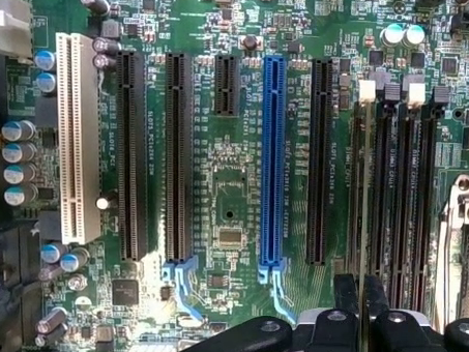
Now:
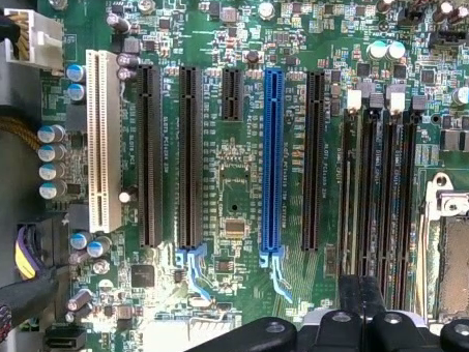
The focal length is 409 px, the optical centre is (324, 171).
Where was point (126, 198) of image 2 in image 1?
[105, 204]
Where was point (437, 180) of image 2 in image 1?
[459, 183]
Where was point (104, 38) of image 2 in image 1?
[79, 21]
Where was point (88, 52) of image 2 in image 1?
[58, 35]
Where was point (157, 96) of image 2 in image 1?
[141, 88]
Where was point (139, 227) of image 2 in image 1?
[120, 237]
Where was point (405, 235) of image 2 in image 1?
[423, 246]
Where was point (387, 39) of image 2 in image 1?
[404, 23]
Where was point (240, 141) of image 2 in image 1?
[236, 139]
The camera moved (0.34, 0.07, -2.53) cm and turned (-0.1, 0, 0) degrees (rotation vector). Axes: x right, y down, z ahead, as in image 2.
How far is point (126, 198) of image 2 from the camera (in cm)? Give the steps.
Same point in image 1: (105, 204)
Lens distortion: small
Corrected for the turn = (105, 204) rotated by (0.1, 0, 0) degrees = (105, 203)
Shift in x = 105 - 126 = -21 px
Pixels from centre = 105 - 324 = -219 px
Depth = (focal length * move right - pixels from centre * move ahead) / shift = (409 * 0.34 - (-219) * (-2.53)) / (-21) = (139.06 - 554.07) / (-21) = -415.01 / (-21) = 19.8 cm
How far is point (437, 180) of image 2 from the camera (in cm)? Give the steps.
Same point in image 1: (459, 183)
Lens distortion: small
Corrected for the turn = (459, 183) rotated by (0.1, 0, 0) degrees = (459, 182)
Shift in x = 459 - 437 = 22 px
Pixels from centre = 459 - 324 = 135 px
Depth = (focal length * move right - pixels from centre * move ahead) / shift = (409 * 0.34 - 135 * (-2.53)) / 22 = (139.06 - (-341.55)) / 22 = 480.61 / 22 = 21.8 cm
